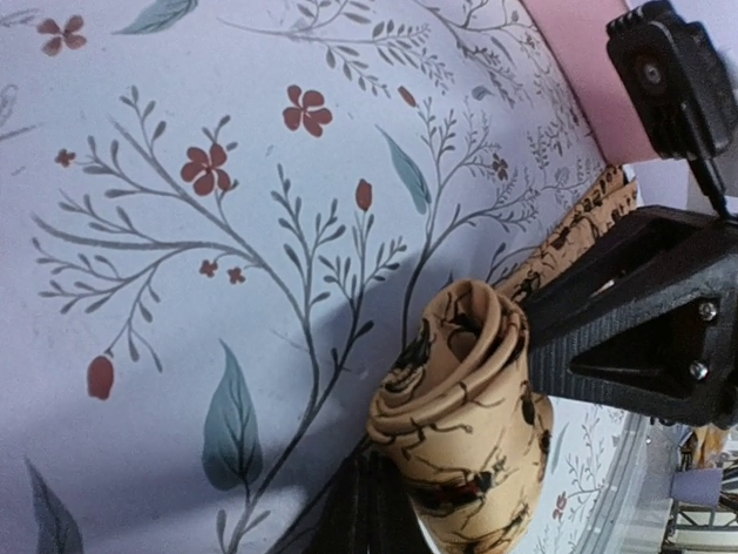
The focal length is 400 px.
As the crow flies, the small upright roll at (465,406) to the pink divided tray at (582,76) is 33cm.
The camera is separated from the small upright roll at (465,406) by 8cm.
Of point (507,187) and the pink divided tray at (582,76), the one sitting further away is the pink divided tray at (582,76).
